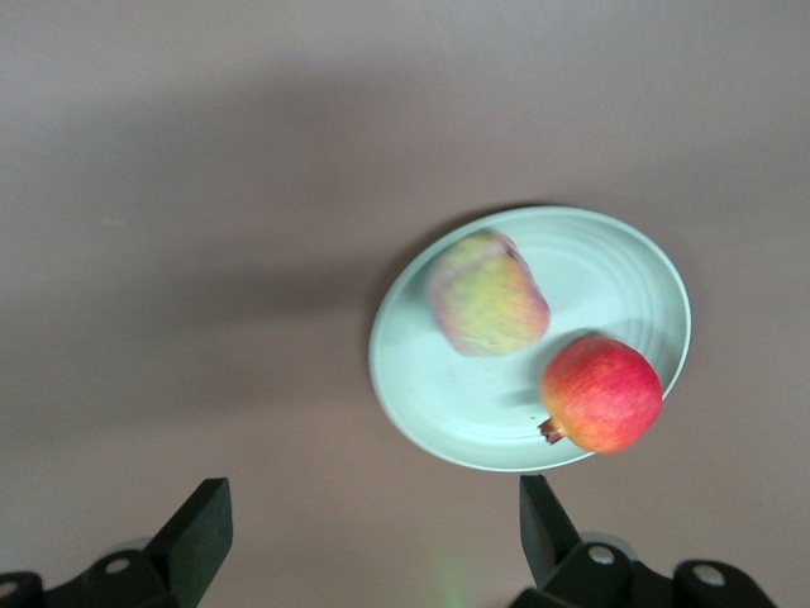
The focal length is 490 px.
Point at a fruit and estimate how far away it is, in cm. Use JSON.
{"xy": [487, 294], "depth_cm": 26.6}
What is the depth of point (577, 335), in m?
0.365
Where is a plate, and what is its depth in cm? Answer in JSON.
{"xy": [608, 272], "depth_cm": 33.8}
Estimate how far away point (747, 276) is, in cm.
34.7
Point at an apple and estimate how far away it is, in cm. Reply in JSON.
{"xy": [605, 394], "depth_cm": 31.2}
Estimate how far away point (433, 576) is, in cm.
51.7
